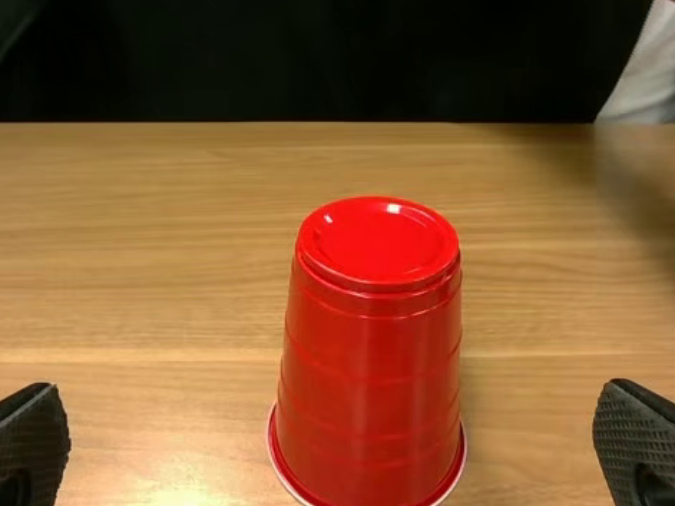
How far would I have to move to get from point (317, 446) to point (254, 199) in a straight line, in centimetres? About 27.1 cm.
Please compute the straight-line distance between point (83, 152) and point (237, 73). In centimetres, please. 18.8 cm
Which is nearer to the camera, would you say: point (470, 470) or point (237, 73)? Looks like point (470, 470).
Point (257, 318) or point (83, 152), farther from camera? The more distant is point (83, 152).
